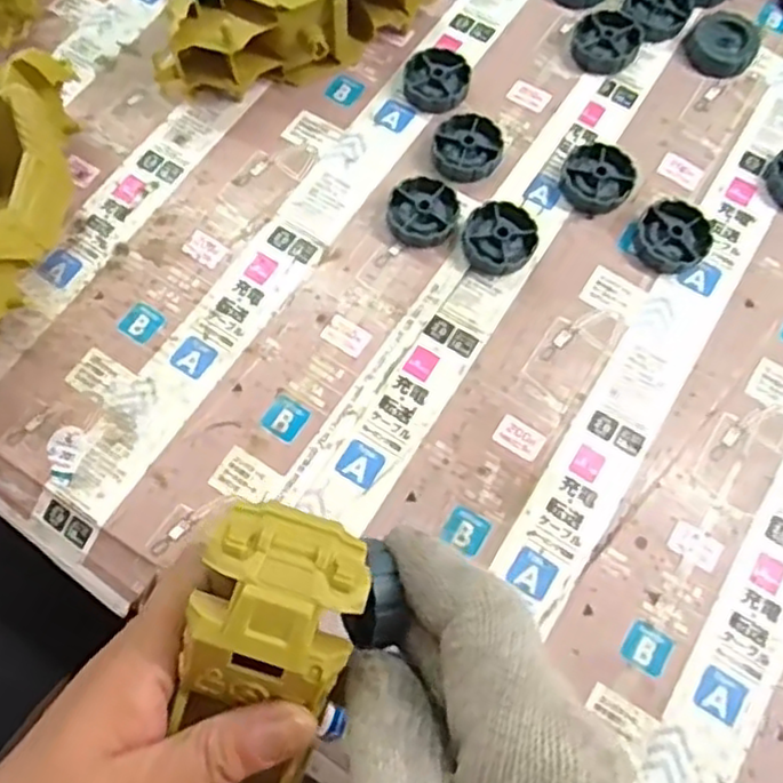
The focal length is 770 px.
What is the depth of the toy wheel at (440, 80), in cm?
45.5
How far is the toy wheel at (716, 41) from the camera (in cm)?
45.8
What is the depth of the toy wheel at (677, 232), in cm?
41.4
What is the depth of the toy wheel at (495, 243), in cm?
41.3
